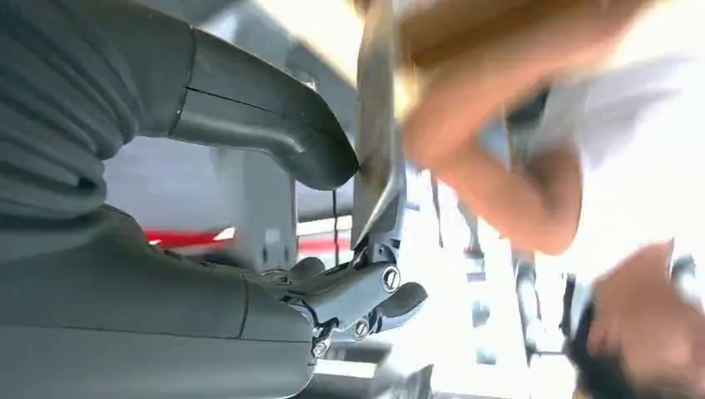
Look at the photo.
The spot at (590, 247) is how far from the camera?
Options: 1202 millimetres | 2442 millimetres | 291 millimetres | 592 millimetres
592 millimetres

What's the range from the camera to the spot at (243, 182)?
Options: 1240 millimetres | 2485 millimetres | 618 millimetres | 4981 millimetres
1240 millimetres

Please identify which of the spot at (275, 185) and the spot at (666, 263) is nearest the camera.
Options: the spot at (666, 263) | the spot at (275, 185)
the spot at (666, 263)

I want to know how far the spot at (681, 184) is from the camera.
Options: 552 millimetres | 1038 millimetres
552 millimetres

